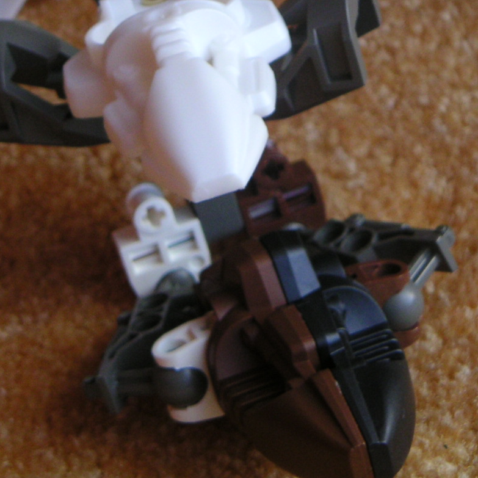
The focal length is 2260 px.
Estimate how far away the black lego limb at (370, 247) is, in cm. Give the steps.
Edge pixels: (327, 221), (418, 321)
Physical span ≈ 3.2 cm
Span in the image = √((418 − 327)² + (321 − 221)²) = 135 px
Distance from the camera = focal length × physical span / span in the image = 2260 × 3.2 / 135 = 53.6 cm
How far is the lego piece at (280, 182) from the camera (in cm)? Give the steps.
Edge pixels: (268, 140), (268, 232)
Physical span ≈ 2.1 cm
Span in the image = 232 − 140 = 92 px
Distance from the camera = focal length × physical span / span in the image = 2260 × 2.1 / 92 = 51.6 cm
